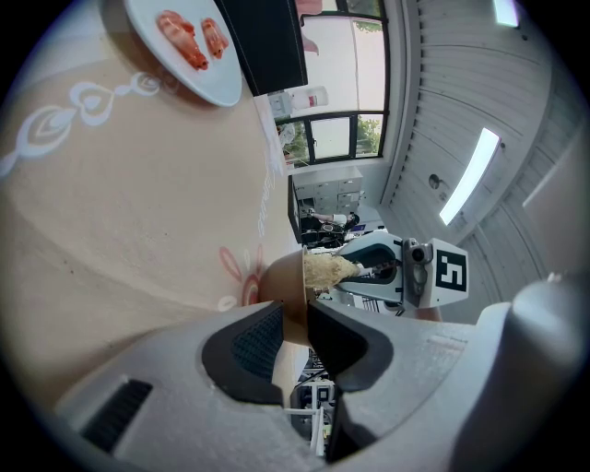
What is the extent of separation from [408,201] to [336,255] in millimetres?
3421

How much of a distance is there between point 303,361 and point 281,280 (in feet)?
1.393

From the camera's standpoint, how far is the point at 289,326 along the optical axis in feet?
0.340

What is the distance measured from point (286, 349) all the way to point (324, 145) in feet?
10.253

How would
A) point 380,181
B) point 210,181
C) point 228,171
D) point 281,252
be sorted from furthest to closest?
1. point 380,181
2. point 281,252
3. point 228,171
4. point 210,181

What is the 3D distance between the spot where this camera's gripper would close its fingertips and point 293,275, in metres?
0.020

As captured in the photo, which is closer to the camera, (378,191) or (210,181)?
(210,181)

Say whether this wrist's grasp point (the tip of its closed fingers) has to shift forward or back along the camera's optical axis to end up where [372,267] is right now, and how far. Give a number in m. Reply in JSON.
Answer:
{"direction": "forward", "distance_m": 0.115}

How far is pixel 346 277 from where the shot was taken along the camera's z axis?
0.531ft

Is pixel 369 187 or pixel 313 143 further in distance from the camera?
pixel 369 187

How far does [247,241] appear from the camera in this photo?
0.129 m

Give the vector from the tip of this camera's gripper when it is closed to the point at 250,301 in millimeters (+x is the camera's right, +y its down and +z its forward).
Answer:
(-48, 9, 5)

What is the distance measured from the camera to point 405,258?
0.560 feet

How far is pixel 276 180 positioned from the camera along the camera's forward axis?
29.1cm

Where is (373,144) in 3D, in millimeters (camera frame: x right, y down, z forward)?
(1688, -1905, 2460)

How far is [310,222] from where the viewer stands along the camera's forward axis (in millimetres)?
2248

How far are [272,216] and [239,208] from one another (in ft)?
0.358

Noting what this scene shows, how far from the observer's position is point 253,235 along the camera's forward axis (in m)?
0.146

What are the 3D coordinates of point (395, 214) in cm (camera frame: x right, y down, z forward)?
(258.8, -47.4, 310.9)

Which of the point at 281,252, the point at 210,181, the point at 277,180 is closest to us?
the point at 210,181

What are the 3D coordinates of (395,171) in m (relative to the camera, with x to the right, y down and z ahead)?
(2.197, -1.342, 2.537)

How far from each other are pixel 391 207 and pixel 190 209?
166.22 inches

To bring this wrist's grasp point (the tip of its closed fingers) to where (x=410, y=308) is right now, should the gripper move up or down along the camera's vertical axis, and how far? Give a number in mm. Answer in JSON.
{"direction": "down", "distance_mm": 54}

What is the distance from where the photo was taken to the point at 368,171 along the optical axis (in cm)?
269.1

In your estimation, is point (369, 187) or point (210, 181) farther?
point (369, 187)

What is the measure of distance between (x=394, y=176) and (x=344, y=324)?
11.953 feet

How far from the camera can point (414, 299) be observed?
0.485 feet
